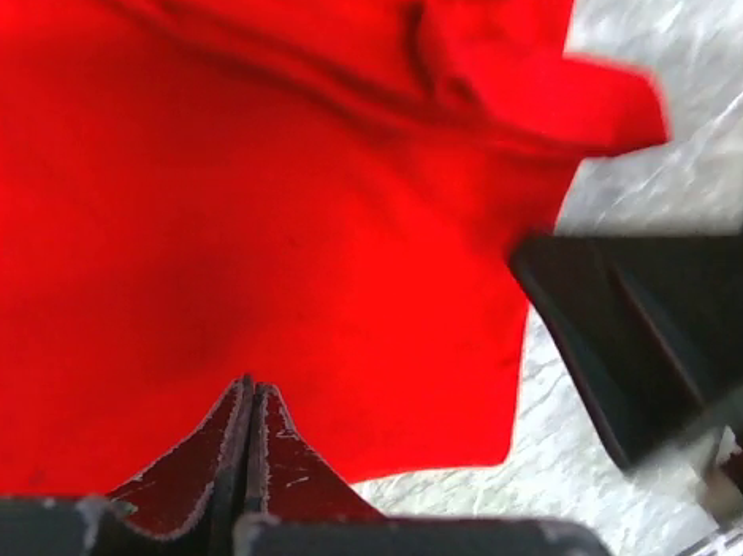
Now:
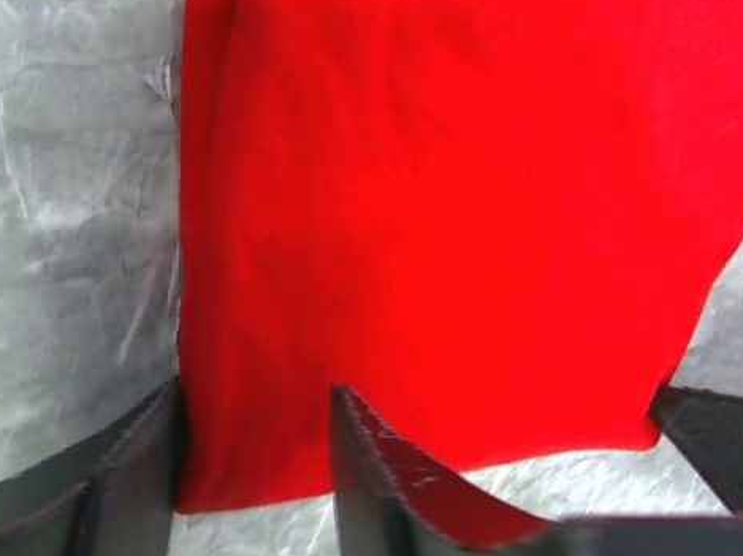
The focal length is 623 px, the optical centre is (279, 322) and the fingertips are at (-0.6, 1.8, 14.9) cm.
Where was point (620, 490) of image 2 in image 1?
[506, 494]
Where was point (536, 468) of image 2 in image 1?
[404, 484]
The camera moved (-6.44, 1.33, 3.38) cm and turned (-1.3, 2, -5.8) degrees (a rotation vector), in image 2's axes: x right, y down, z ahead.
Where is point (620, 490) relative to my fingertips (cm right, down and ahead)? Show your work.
Same point in image 1: (506, 494)
Lens distortion: small
Corrected for the turn = (506, 494) rotated by (1.3, -2, 5.8) degrees = (463, 498)
Disparity in x = 463 - 620 = -157 px
Pixels from centre = 463 - 279 = 184 px
Depth = (focal length * move right - pixels from centre * move ahead) / disparity = (623 * (-6.44) - 184 * 3.38) / (-157) = (-4012.12 - 621.92) / (-157) = -4634.04 / (-157) = 29.5 cm
Right of the camera ~ 16.3 cm
Down from the camera ~ 8.1 cm
Offset = (right, down, depth) - fingertips = (16.3, 8.1, 29.5) - (-0.6, 1.8, 14.9) = (16.9, 6.3, 14.6) cm
If I closed now, would that point be between the fingertips? no
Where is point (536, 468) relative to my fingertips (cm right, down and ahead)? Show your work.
Same point in image 1: (404, 484)
Lens distortion: small
Corrected for the turn = (404, 484) rotated by (1.3, -2, 5.8) degrees = (365, 479)
Disparity in x = 365 - 536 = -171 px
Pixels from centre = 365 - 279 = 86 px
Depth = (focal length * move right - pixels from centre * move ahead) / disparity = (623 * (-6.44) - 86 * 3.38) / (-171) = (-4012.12 - 290.68) / (-171) = -4302.8 / (-171) = 25.2 cm
Right of the camera = (x - centre x) * depth / focal length = (536 - 279) * 25.2 / 623 = 10.4 cm
Down from the camera = (y - centre y) * depth / focal length = (468 - 322) * 25.2 / 623 = 5.9 cm
Offset = (right, down, depth) - fingertips = (10.4, 5.9, 25.2) - (-0.6, 1.8, 14.9) = (11.0, 4.1, 10.3) cm
If I closed now, would that point be between the fingertips? no
